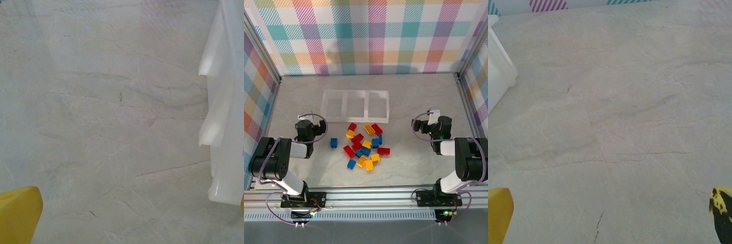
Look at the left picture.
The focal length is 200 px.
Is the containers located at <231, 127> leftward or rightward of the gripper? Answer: Right.
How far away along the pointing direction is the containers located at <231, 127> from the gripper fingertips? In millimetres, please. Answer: 24 mm.
